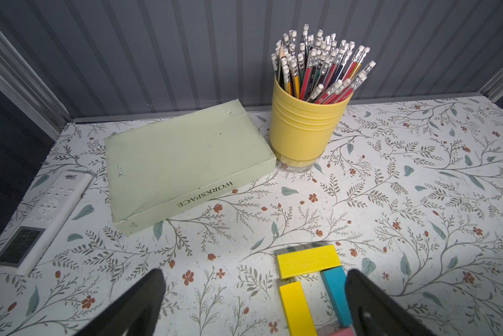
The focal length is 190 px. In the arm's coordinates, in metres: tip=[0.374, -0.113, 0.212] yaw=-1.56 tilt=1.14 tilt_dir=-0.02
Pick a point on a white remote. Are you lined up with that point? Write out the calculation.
White remote: pixel (46, 211)
Where the gripper would land if lowered vertically: (245, 310)
Gap right in the image ≈ -0.315 m
Gap up in the image ≈ 0.117 m
Image right, in the arm's axes = (cos(yaw), sin(yaw)) = (cos(-1.56), sin(-1.56)) = (0.011, -1.000)
Image up, in the arm's axes = (-sin(yaw), cos(yaw)) = (1.000, 0.011)
Move = gap right × image right + gap up × image up = -0.315 × (0.011, -1.000) + 0.117 × (1.000, 0.011) = (0.114, 0.316) m
Goal = tip + move = (0.374, -0.113) + (0.114, 0.316) = (0.488, 0.203) m
Distance to move = √(0.114² + 0.316²) = 0.336 m
Lined up (within 0.02 m)? 0.336 ≥ 0.02, so no
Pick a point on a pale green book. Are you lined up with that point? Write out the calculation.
Pale green book: pixel (182, 159)
Where the gripper would land if lowered vertically: (245, 310)
Gap right in the image ≈ -0.116 m
Gap up in the image ≈ 0.201 m
Image right, in the arm's axes = (cos(yaw), sin(yaw)) = (cos(-1.56), sin(-1.56)) = (0.011, -1.000)
Image up, in the arm's axes = (-sin(yaw), cos(yaw)) = (1.000, 0.011)
Move = gap right × image right + gap up × image up = -0.116 × (0.011, -1.000) + 0.201 × (1.000, 0.011) = (0.200, 0.118) m
Goal = tip + move = (0.374, -0.113) + (0.200, 0.118) = (0.574, 0.005) m
Distance to move = √(0.200² + 0.118²) = 0.232 m
Lined up (within 0.02 m)? 0.232 ≥ 0.02, so no
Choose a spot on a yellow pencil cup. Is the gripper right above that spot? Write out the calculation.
Yellow pencil cup: pixel (303, 132)
Where the gripper would land if lowered vertically: (245, 310)
Gap right in the image ≈ 0.080 m
Gap up in the image ≈ 0.198 m
Image right, in the arm's axes = (cos(yaw), sin(yaw)) = (cos(-1.56), sin(-1.56)) = (0.011, -1.000)
Image up, in the arm's axes = (-sin(yaw), cos(yaw)) = (1.000, 0.011)
Move = gap right × image right + gap up × image up = 0.080 × (0.011, -1.000) + 0.198 × (1.000, 0.011) = (0.199, -0.078) m
Goal = tip + move = (0.374, -0.113) + (0.199, -0.078) = (0.573, -0.191) m
Distance to move = √(0.199² + (-0.078)²) = 0.214 m
Lined up (within 0.02 m)? 0.214 ≥ 0.02, so no
